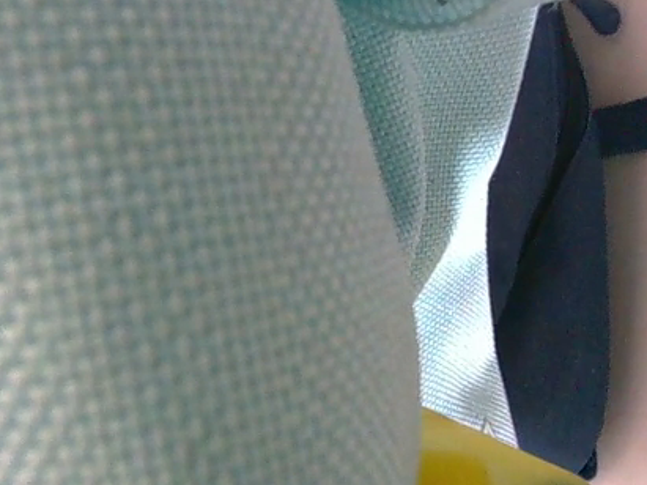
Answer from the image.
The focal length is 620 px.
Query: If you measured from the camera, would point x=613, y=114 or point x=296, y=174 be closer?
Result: point x=296, y=174
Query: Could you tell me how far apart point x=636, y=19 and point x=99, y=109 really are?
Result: 27.9 centimeters
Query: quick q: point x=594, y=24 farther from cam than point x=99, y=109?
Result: yep
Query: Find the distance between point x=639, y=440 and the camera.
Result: 26.6 centimeters
